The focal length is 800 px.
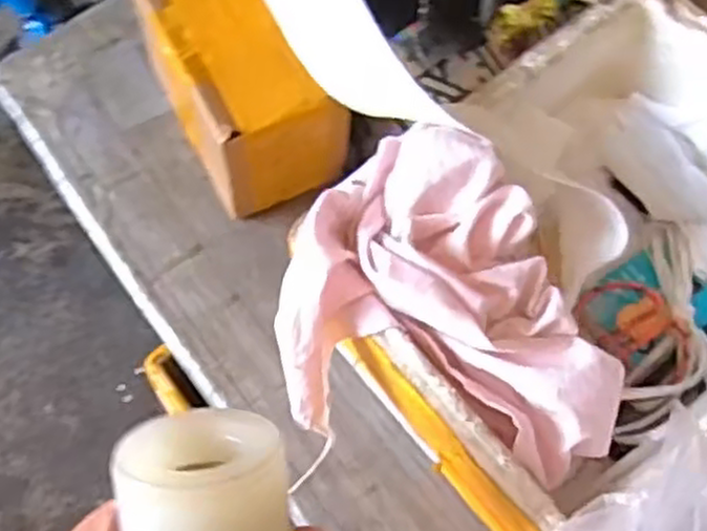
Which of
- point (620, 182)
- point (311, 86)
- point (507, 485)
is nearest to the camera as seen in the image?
point (507, 485)

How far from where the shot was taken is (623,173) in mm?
525

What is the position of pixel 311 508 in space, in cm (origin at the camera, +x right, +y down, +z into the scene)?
(-2.7, 14.8, 48.2)

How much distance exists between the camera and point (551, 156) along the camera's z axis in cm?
52.7

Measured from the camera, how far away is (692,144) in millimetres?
534

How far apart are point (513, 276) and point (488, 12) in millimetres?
185

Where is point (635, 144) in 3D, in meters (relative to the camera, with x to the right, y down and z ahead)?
(0.175, -0.075, 0.525)

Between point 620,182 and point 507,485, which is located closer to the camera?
point 507,485

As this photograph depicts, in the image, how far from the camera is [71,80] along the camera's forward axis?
58.7cm

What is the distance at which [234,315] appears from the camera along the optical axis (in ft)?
1.743

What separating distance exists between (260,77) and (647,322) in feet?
0.884

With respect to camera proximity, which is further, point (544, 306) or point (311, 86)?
point (311, 86)

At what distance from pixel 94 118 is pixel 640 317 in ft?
1.280

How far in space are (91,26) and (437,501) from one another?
42.8 centimetres

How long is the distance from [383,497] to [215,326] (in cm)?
15.3

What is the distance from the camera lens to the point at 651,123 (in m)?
0.535

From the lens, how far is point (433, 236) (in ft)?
1.421

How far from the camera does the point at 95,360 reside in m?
1.280

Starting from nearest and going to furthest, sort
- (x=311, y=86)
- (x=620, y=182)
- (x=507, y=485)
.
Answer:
(x=507, y=485) < (x=311, y=86) < (x=620, y=182)

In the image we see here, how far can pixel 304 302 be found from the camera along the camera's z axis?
0.410m

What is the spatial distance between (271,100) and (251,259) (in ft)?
0.398

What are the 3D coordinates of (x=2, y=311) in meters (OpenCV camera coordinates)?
(-0.602, 0.079, 1.328)
